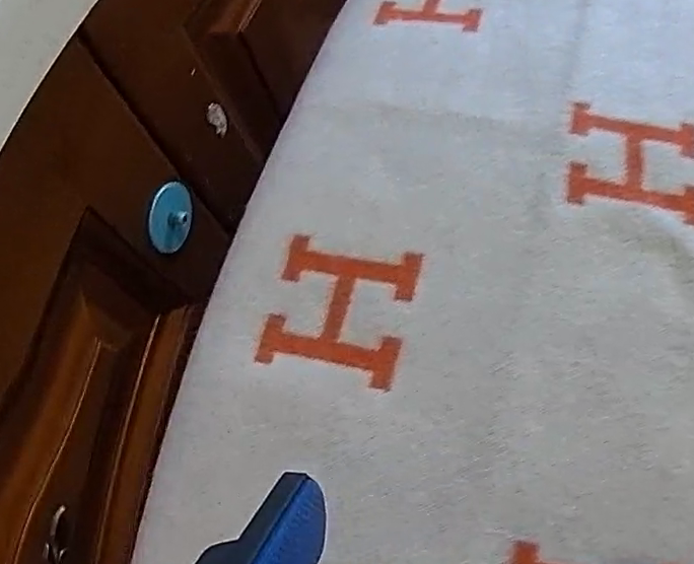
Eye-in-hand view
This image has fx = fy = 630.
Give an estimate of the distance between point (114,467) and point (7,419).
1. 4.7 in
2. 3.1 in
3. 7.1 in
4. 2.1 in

2

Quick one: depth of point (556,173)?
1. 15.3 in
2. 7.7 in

2

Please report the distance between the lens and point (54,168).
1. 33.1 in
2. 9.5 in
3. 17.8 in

2

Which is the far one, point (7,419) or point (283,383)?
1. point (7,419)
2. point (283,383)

1

